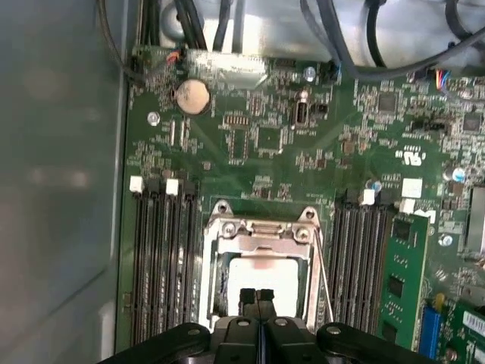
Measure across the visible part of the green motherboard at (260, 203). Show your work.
True size ≈ 22.6 cm
Edge pixels: (122, 198), (469, 213)
Size in the image = sqrt((469 - 122)^2 + (213 - 198)^2) = 347 px
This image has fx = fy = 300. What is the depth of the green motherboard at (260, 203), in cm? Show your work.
Distance = focal length * true size / size in the image = 300 * 22.6 / 347 = 19.5 cm
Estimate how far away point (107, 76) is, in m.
0.158
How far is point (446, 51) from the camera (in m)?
0.178
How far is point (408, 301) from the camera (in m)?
0.170
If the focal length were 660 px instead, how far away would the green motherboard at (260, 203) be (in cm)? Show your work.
Distance = focal length * true size / size in the image = 660 * 22.6 / 347 = 43.0 cm
